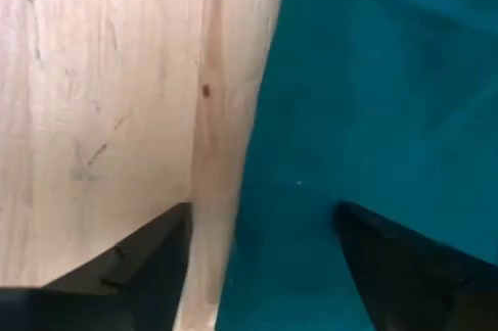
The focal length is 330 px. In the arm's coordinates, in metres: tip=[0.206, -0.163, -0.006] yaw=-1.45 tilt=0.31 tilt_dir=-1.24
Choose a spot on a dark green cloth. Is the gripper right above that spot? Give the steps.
Dark green cloth: pixel (405, 127)
Where the gripper would land: (262, 213)
Offset right in the picture ≈ 0.044 m
Offset up in the picture ≈ 0.029 m
Picture right, in the arm's axes = (cos(yaw), sin(yaw)) = (cos(-1.45), sin(-1.45)) = (0.121, -0.993)
Picture up, in the arm's axes = (-sin(yaw), cos(yaw)) = (0.993, 0.121)
Move = offset right × picture right + offset up × picture up = 0.044 × (0.121, -0.993) + 0.029 × (0.993, 0.121) = (0.034, -0.040) m
Goal = tip + move = (0.206, -0.163) + (0.034, -0.040) = (0.240, -0.203) m
Length of the move = √(0.034² + (-0.040)²) = 0.052 m
Lined up (within 0.02 m)? 0.052 ≥ 0.02, so no
